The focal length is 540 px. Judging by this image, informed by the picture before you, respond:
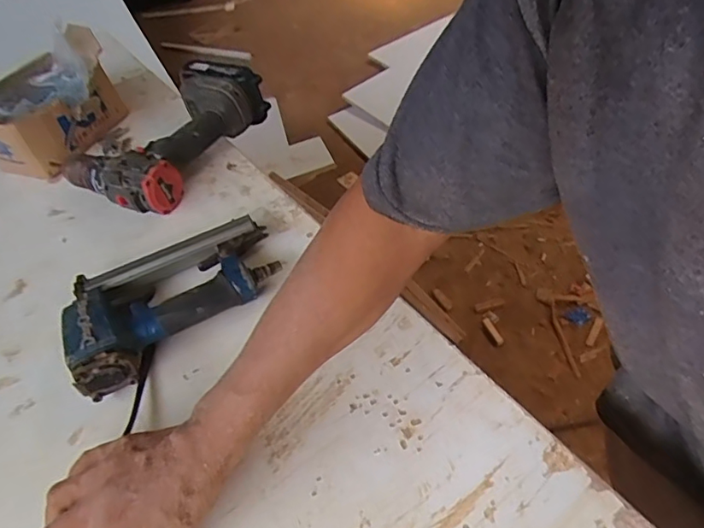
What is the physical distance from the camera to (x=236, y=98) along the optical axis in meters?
0.701

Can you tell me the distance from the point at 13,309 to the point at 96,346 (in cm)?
17.1

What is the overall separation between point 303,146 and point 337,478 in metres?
1.144

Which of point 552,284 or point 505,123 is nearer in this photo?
point 505,123

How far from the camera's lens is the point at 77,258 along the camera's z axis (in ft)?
2.032

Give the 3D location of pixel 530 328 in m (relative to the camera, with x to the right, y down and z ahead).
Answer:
(0.467, 0.168, 1.380)

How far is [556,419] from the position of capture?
120.7cm

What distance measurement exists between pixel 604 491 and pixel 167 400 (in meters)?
0.360

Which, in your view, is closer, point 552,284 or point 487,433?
point 487,433

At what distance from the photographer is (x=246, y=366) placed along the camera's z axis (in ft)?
1.266

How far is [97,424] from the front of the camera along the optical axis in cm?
47.7

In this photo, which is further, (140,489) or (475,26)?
(140,489)

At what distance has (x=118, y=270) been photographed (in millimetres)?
551

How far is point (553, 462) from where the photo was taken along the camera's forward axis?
0.399 meters

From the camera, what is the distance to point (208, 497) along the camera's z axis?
37.5 centimetres

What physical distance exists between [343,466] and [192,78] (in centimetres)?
52.9

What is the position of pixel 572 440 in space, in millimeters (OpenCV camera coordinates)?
(496, 397, 1189)

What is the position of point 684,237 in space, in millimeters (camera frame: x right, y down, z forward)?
(152, -12, 238)

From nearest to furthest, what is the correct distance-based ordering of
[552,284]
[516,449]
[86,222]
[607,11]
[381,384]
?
[607,11]
[516,449]
[381,384]
[86,222]
[552,284]

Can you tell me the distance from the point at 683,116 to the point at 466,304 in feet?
4.093

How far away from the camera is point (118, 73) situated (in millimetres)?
878

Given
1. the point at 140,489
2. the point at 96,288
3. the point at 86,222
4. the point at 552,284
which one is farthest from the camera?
the point at 552,284

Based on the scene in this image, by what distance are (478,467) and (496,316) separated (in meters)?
1.056
